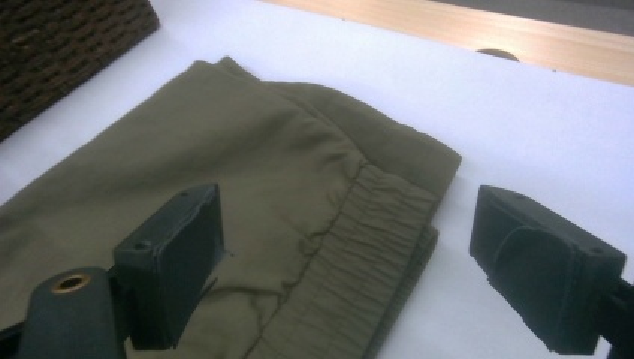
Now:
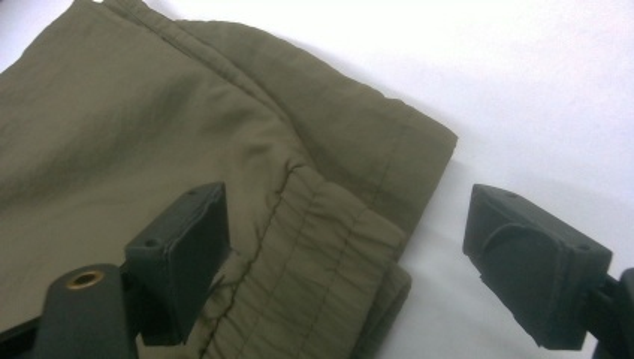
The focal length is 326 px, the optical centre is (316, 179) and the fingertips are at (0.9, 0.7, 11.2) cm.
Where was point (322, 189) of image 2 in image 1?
[384, 176]
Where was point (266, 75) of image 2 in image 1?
[337, 116]
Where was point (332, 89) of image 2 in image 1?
[384, 124]
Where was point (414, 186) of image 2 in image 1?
[436, 183]
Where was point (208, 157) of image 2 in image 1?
[292, 166]
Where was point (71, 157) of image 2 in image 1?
[189, 159]
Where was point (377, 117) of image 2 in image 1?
[413, 141]
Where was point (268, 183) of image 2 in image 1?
[344, 174]
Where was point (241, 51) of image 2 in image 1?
[319, 101]
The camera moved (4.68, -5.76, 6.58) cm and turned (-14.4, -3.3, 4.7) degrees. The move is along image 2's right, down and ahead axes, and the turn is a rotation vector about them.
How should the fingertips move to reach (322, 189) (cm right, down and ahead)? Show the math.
In image 1: (384, 176)
Lens distortion: small
Without the rotation = (384, 176) rotated by (14.4, 3.3, -4.7) degrees = (403, 85)
Shift in y = 85 - 189 = -104 px
Pixels from centre = 85 - 179 = -94 px
Depth = (focal length * move down - pixels from centre * move ahead) / shift = (326 * (-5.76) - (-94) * 6.58) / (-104) = (-1877.76 - (-618.52)) / (-104) = -1259.24 / (-104) = 12.1 cm
Right of the camera = (x - centre x) * depth / focal length = (322 - 316) * 12.1 / 326 = 0.2 cm
Down from the camera = (y - centre y) * depth / focal length = (189 - 179) * 12.1 / 326 = 0.4 cm
Offset = (right, down, depth) - fingertips = (0.2, 0.4, 12.1) - (0.9, 0.7, 11.2) = (-0.7, -0.3, 0.9) cm
Between the fingers? maybe
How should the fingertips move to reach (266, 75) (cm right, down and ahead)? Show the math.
In image 1: (337, 116)
Lens distortion: small
Without the rotation = (337, 116) rotated by (14.4, 3.3, -4.7) degrees = (349, 22)
Shift in x = 349 - 266 = 83 px
Pixels from centre = 349 - 316 = 33 px
Depth = (focal length * move right - pixels from centre * move ahead) / shift = (326 * 4.68 - 33 * 6.58) / 83 = (1525.68 - 217.14) / 83 = 1308.54 / 83 = 15.8 cm
Right of the camera = (x - centre x) * depth / focal length = (266 - 316) * 15.8 / 326 = -2.4 cm
Down from the camera = (y - centre y) * depth / focal length = (75 - 179) * 15.8 / 326 = -5.0 cm
Offset = (right, down, depth) - fingertips = (-2.4, -5.0, 15.8) - (0.9, 0.7, 11.2) = (-3.3, -5.7, 4.6) cm
Between the fingers? no
